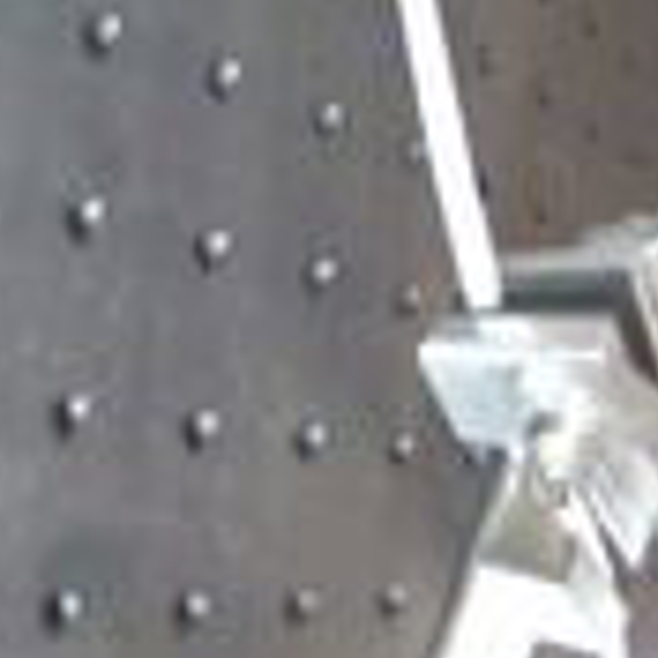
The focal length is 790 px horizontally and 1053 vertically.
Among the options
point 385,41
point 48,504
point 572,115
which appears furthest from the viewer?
point 572,115

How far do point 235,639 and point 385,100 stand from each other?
9.0cm

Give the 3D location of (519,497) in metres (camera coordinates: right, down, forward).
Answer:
(0.046, 0.030, 0.184)

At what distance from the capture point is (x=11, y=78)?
0.12 metres

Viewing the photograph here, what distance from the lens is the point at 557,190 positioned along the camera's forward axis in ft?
0.68

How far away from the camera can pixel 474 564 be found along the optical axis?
0.18 metres

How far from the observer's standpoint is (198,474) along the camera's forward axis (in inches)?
5.40

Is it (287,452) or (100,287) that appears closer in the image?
(100,287)

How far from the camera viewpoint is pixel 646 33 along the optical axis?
0.24 meters

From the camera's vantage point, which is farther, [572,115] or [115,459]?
[572,115]

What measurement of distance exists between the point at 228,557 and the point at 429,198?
0.249 ft

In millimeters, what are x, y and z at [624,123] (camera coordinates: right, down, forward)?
(93, -48, 232)

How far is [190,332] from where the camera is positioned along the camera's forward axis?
0.14m

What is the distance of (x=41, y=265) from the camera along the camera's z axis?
0.395ft

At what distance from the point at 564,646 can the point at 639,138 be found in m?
0.12

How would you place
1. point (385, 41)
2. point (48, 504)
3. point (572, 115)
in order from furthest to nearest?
point (572, 115), point (385, 41), point (48, 504)

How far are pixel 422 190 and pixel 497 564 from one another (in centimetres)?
6.6

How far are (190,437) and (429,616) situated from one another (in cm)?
6.8

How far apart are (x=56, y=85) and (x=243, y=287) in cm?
4.4

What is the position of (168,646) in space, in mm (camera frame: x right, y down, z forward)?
(-28, 42, 132)

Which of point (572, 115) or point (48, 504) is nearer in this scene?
point (48, 504)

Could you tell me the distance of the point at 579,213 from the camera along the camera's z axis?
0.21 m

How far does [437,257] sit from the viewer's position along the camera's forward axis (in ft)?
0.58
